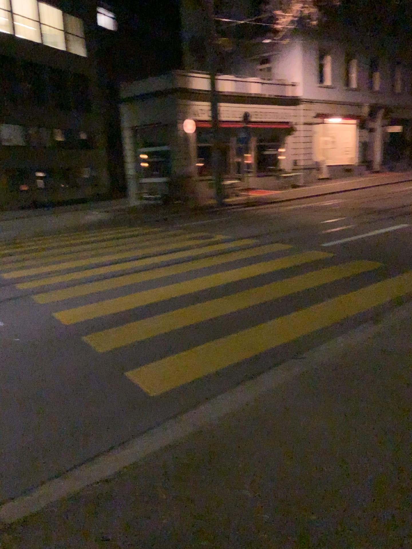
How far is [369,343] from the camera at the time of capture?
4.33m

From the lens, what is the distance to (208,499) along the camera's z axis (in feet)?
7.66

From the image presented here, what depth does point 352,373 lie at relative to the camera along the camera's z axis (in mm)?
3738

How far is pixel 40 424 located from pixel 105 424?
478mm

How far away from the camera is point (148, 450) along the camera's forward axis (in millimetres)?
2904

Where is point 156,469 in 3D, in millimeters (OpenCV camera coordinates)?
(-283, 1174, 2664)

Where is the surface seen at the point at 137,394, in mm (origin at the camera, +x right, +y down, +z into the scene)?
(-548, 1021, 3695)

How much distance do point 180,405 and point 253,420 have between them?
0.63m

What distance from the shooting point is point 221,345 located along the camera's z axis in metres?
4.53

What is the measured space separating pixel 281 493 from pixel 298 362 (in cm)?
182

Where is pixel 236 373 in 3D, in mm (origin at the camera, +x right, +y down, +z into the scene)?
(270, 913, 3980)

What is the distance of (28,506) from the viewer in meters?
2.41

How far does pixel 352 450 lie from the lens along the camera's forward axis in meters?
2.69

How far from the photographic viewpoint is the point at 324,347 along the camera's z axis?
14.3 ft

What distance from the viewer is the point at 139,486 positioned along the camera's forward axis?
2502 millimetres

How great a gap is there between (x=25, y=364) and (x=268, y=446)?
2525mm

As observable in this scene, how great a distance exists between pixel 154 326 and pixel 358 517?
10.3ft
